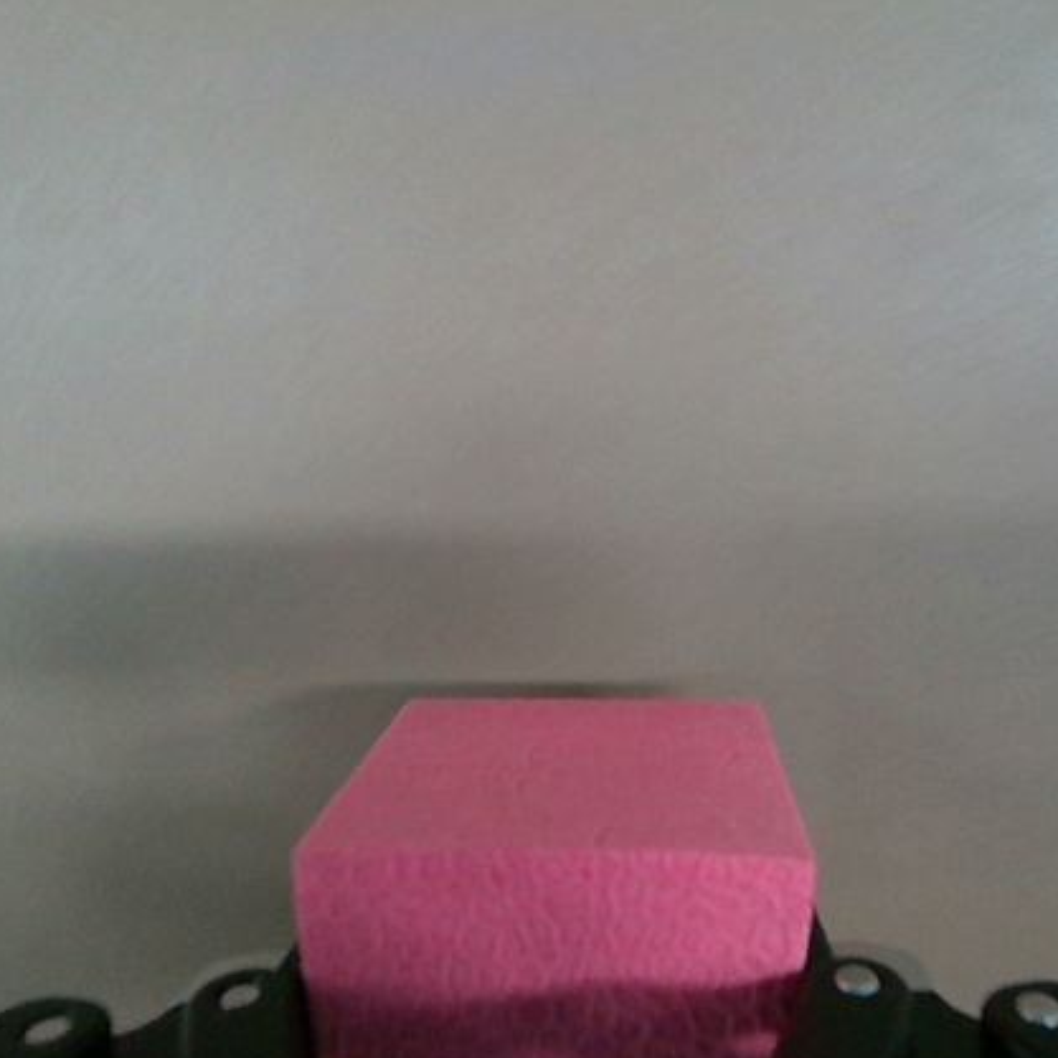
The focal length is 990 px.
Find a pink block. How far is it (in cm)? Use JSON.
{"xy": [559, 891], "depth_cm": 11.1}
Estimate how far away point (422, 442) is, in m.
0.21
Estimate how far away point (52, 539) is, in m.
0.21
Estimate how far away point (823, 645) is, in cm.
21.1
